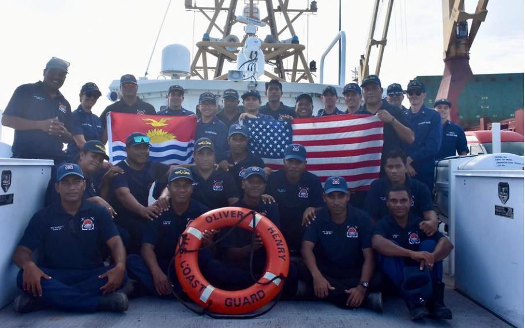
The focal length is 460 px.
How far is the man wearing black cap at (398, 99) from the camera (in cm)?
538.3
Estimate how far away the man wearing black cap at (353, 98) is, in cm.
509.8
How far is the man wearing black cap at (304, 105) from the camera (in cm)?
559.4
